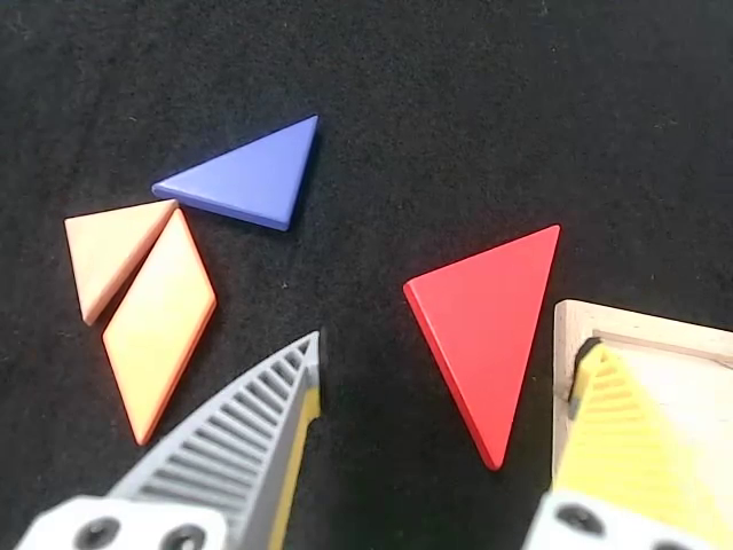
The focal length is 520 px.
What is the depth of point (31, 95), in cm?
19.4
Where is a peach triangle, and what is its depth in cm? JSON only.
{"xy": [110, 241], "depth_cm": 17.1}
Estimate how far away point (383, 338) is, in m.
0.183
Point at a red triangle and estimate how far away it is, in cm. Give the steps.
Position in the image: (474, 306)
Edges: (418, 321), (529, 348)
Span in pixels = √((529 - 418)² + (348 - 321)²) = 114 px
Real span ≈ 3.9 cm
Distance = focal length × real span / span in pixels = 520 × 3.9 / 114 = 17.8 cm
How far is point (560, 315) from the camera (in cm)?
19.4
